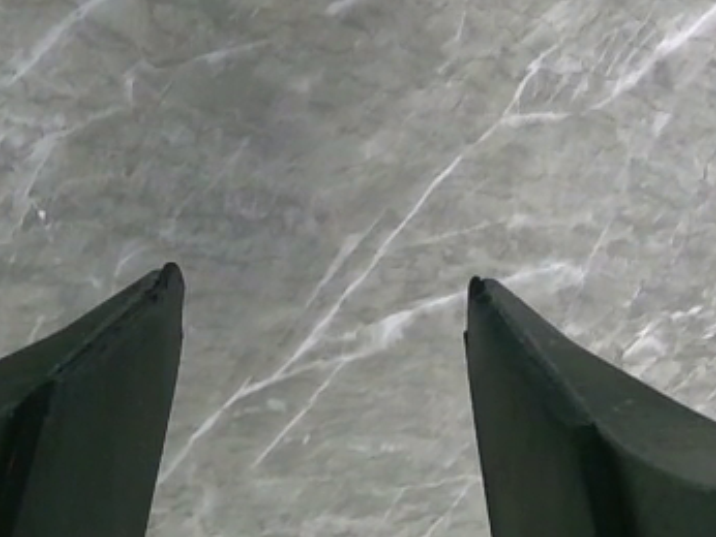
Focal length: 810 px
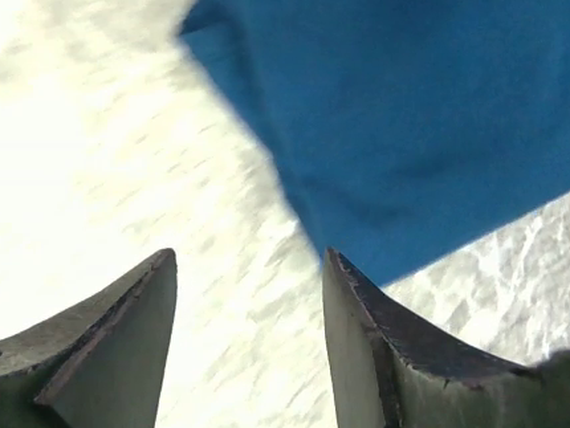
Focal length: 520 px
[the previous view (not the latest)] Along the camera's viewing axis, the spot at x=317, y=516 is 14.4 inches out.
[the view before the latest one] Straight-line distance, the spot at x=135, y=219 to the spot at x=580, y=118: 7.0 inches.
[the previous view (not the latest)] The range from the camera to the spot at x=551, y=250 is 13.6 inches.
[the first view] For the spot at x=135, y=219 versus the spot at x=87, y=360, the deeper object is the spot at x=135, y=219.
